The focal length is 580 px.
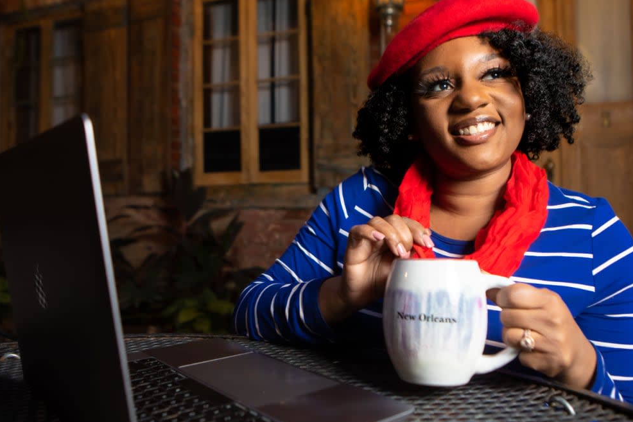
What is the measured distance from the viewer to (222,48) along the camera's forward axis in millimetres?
4405

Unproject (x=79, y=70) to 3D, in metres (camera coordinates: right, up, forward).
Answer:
(-1.99, 1.17, 4.81)

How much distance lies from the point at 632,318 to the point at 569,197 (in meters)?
0.28

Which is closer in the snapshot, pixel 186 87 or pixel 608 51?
pixel 608 51

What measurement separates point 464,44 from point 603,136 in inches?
101

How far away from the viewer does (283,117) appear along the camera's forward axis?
13.7 feet

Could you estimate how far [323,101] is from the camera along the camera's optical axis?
3.82 m

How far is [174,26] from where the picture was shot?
4.28 m

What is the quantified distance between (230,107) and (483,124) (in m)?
3.46

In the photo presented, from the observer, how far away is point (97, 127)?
450 cm

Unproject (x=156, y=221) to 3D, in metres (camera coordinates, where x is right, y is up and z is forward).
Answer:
(-1.14, -0.07, 4.12)

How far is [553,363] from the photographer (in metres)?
0.75

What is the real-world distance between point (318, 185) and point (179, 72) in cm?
144

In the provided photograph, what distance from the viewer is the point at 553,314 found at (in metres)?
0.71

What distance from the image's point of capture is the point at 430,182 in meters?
1.29

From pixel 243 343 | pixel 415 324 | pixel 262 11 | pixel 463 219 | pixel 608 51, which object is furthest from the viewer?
pixel 262 11

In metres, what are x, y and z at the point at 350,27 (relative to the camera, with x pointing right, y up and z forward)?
(0.21, 1.16, 3.69)

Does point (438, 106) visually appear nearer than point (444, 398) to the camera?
No

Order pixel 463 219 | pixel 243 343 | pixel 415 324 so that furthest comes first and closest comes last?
1. pixel 463 219
2. pixel 243 343
3. pixel 415 324

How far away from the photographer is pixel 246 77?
4268mm

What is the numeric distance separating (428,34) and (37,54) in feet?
15.9

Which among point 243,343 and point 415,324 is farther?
point 243,343

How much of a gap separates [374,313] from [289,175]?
3.03 metres
